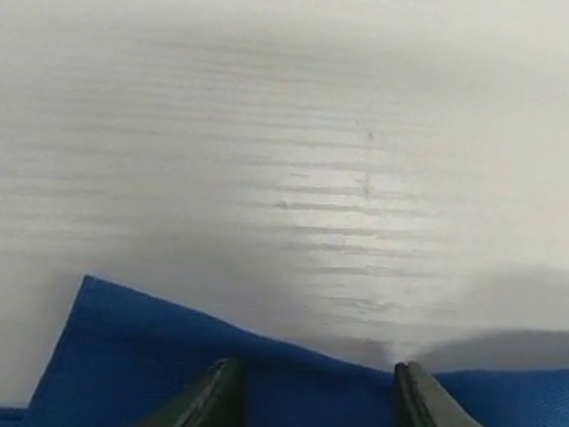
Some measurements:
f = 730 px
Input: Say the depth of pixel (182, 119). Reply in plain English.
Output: About 6.0 inches.
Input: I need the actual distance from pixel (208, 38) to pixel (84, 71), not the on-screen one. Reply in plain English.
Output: Around 1.0 inches, point to point.
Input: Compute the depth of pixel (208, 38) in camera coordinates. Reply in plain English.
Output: Around 6.0 inches.
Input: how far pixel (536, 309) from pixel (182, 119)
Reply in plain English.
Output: Somewhere around 3.4 inches.
